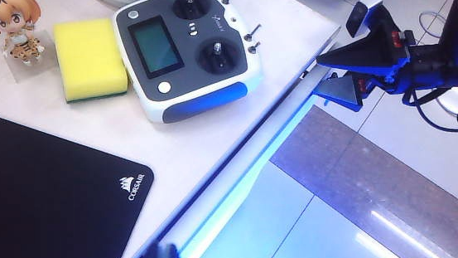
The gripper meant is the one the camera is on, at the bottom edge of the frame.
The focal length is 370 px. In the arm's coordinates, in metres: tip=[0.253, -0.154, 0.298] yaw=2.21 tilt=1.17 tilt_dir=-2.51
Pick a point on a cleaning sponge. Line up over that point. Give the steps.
Cleaning sponge: pixel (92, 69)
Going straight down, the gripper lands: below the image
Gap right in the image ~ -0.111 m
Gap up in the image ~ 0.261 m
Image right, in the arm's axes = (cos(yaw), sin(yaw)) = (cos(2.21), sin(2.21)) = (-0.597, 0.803)
Image up, in the arm's axes = (-sin(yaw), cos(yaw)) = (-0.803, -0.597)
Move = gap right * image right + gap up * image up = -0.111 * (-0.597, 0.803) + 0.261 * (-0.803, -0.597) = (-0.143, -0.245) m
Target = tip + move = (0.253, -0.154) + (-0.143, -0.245) = (0.110, -0.399) m
Length of the move = sqrt((-0.143)**2 + (-0.245)**2) = 0.284 m
Already lined up (within 0.02 m)? 0.284 >= 0.02, so no
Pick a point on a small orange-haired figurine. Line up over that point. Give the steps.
Small orange-haired figurine: pixel (9, 11)
Going straight down, the gripper lands: below the image
Gap right in the image ~ -0.192 m
Gap up in the image ~ 0.286 m
Image right, in the arm's axes = (cos(yaw), sin(yaw)) = (cos(2.21), sin(2.21)) = (-0.597, 0.803)
Image up, in the arm's axes = (-sin(yaw), cos(yaw)) = (-0.803, -0.597)
Move = gap right * image right + gap up * image up = -0.192 * (-0.597, 0.803) + 0.286 * (-0.803, -0.597) = (-0.115, -0.325) m
Target = tip + move = (0.253, -0.154) + (-0.115, -0.325) = (0.138, -0.479) m
Length of the move = sqrt((-0.115)**2 + (-0.325)**2) = 0.345 m
Already lined up (within 0.02 m)? 0.345 >= 0.02, so no
